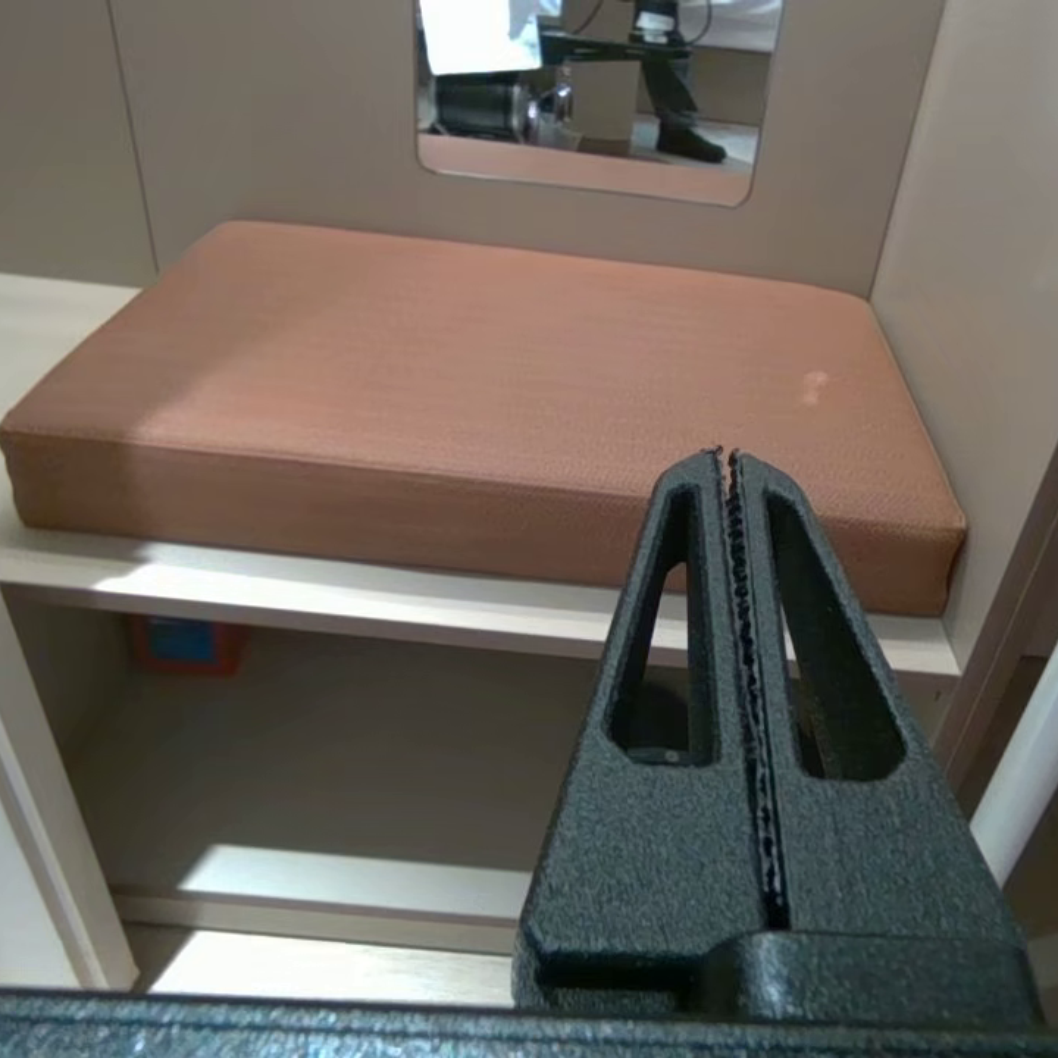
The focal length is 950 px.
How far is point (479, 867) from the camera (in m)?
0.913
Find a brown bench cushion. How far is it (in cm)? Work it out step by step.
Pixel: (375, 398)
Endpoints: (57, 364), (934, 456)
Size in pixels = √((934 - 57)² + (456 - 364)²) = 882 px
Actual size ≈ 66.6 cm
Distance = focal length × actual size / size in pixels = 950 × 66.6 / 882 = 71.7 cm
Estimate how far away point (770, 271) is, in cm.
101.6
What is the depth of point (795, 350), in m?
0.866
